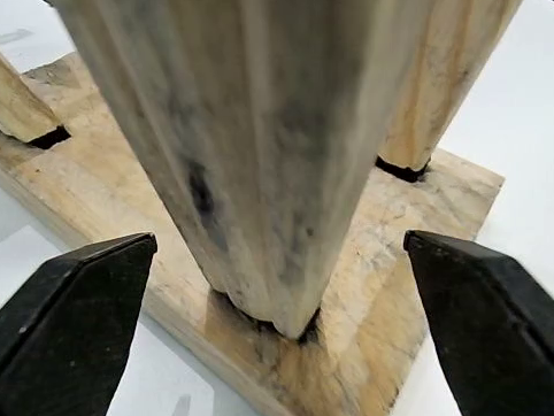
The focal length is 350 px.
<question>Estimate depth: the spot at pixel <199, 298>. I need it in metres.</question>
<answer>0.119 metres</answer>
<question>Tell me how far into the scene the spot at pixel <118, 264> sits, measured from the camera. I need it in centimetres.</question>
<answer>8.2 centimetres</answer>
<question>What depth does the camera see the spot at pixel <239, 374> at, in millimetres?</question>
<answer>107 millimetres</answer>
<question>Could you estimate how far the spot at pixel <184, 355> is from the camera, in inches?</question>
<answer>5.0 inches</answer>
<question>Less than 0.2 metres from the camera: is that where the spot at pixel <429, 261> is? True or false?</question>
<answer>true</answer>
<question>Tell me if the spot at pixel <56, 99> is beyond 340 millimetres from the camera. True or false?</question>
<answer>false</answer>
